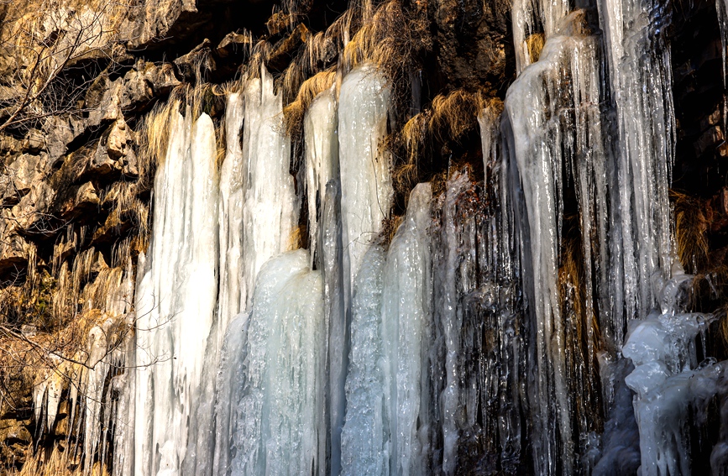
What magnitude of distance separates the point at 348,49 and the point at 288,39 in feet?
4.97

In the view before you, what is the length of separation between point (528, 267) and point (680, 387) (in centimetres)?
156

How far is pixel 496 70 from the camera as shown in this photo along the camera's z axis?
6793mm

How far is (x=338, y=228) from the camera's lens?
7414 mm

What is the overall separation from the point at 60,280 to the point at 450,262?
22.4ft

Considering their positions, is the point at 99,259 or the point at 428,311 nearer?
the point at 428,311

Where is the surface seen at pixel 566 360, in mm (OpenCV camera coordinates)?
(1217, 737, 5137)

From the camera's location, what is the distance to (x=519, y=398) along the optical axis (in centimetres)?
550

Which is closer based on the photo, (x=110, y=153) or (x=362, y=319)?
(x=362, y=319)

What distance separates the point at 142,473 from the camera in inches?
356

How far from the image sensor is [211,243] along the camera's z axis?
9453 mm

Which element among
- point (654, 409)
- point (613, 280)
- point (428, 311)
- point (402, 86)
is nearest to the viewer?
point (654, 409)

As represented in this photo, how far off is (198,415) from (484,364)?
349 centimetres

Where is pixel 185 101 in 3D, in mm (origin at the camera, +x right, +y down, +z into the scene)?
(-2220, -1699, 10602)

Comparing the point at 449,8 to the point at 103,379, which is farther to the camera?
the point at 103,379

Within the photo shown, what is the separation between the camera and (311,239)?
7785 millimetres

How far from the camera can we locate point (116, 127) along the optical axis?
1090 cm

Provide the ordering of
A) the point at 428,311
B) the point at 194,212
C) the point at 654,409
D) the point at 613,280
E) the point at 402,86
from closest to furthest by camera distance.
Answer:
the point at 654,409, the point at 613,280, the point at 428,311, the point at 402,86, the point at 194,212

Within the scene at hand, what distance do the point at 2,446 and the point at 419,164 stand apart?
640 cm

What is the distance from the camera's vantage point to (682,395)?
13.8 feet

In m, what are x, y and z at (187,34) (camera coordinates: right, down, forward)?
(-2.21, -2.54, 10.70)

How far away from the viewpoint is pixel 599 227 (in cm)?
525

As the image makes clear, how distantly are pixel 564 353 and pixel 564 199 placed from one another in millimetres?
1163
